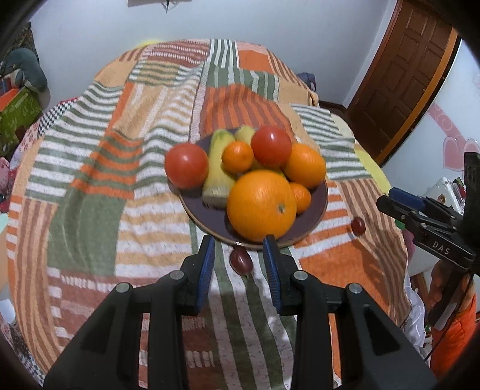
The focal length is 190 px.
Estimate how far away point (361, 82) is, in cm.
148.3
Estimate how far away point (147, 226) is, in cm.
17.5
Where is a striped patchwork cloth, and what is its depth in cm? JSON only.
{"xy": [97, 217], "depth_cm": 16.2}
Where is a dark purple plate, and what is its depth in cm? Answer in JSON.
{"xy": [212, 221], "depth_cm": 18.6}
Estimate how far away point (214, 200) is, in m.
0.189
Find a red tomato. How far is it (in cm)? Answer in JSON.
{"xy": [185, 161], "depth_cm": 17.2}
